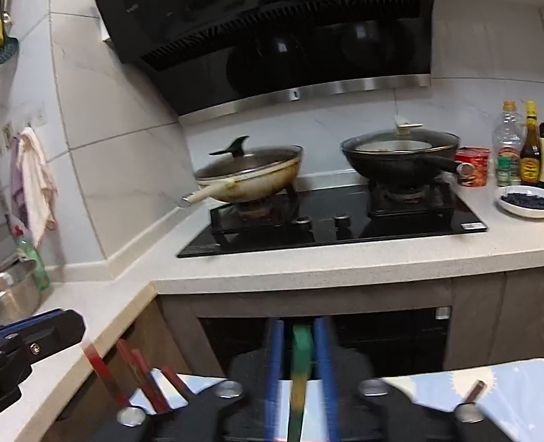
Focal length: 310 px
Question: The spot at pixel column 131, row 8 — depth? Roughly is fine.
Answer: ~669 mm.

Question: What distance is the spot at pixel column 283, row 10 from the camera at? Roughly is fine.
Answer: ~692 mm.

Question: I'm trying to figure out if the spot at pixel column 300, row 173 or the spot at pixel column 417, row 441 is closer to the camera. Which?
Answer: The spot at pixel column 417, row 441.

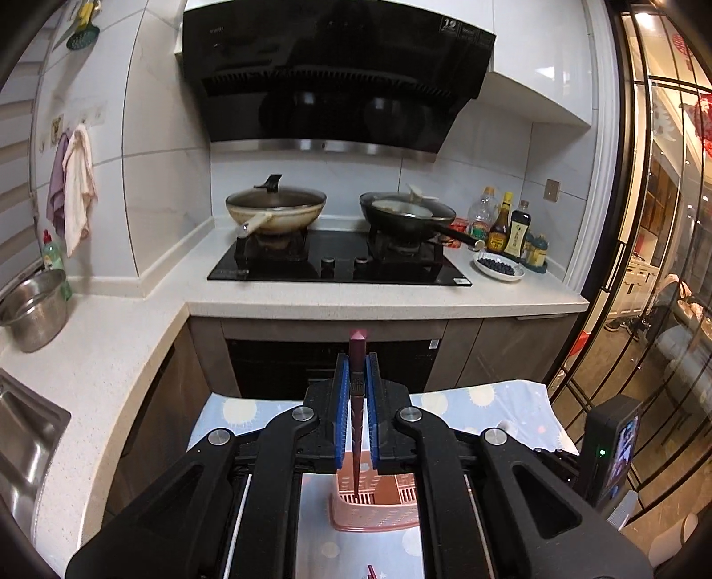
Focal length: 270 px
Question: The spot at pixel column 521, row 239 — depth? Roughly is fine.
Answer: ~927 mm.

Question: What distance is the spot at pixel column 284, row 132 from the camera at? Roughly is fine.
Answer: ~844 mm.

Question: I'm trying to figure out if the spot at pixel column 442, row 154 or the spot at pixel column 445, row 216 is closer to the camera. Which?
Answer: The spot at pixel column 445, row 216.

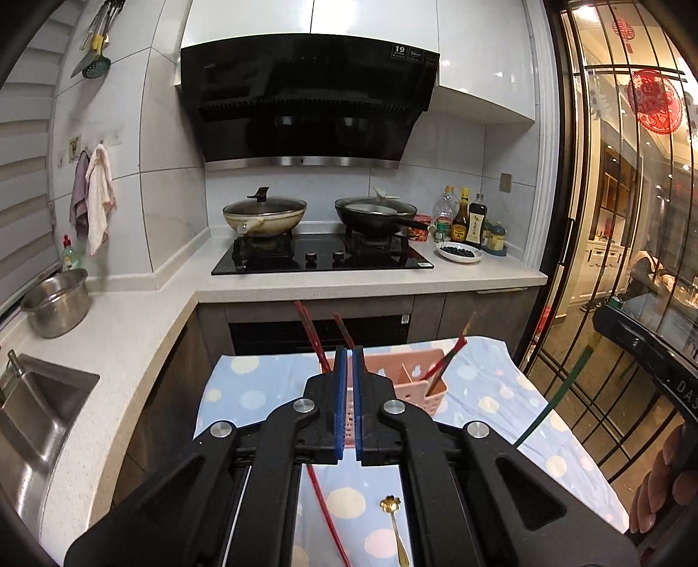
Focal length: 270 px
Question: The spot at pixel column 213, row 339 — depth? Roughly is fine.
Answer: ~774 mm.

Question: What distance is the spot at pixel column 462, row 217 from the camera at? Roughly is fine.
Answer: ~1165 mm.

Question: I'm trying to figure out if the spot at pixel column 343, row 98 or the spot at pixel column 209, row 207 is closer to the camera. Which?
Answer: The spot at pixel column 343, row 98.

